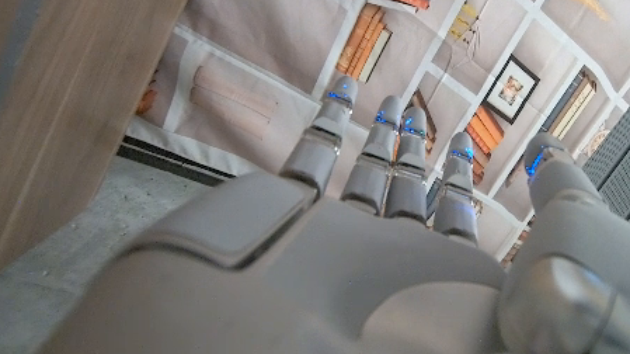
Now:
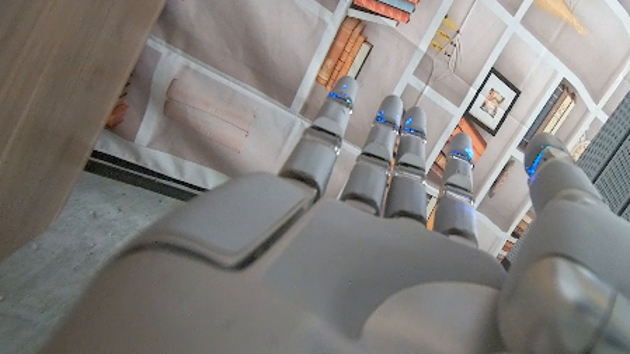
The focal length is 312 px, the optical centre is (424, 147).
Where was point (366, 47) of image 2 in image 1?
[386, 34]
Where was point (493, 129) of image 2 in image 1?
[511, 118]
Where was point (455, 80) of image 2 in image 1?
[473, 68]
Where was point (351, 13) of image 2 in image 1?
[371, 0]
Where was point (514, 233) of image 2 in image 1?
[530, 223]
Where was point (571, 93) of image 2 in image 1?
[592, 81]
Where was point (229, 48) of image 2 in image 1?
[252, 35]
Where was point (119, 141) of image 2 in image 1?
[149, 126]
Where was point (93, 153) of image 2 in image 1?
[124, 138]
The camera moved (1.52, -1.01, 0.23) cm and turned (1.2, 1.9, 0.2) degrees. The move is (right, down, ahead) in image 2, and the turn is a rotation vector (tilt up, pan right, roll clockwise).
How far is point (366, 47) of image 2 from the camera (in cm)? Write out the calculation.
In image 1: (386, 34)
Lens distortion: small, but non-square pixels can throw off triangulation
Depth by eye: about 57.6 cm
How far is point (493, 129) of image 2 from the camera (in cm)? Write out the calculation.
In image 1: (511, 118)
Lens distortion: small
With the camera's turn undone = (511, 118) rotated by (-1.2, -1.9, -0.2) degrees = (500, 125)
Shift in x = 500 - 493 = 7 px, too small to triangulate
Depth by eye: about 70.5 cm
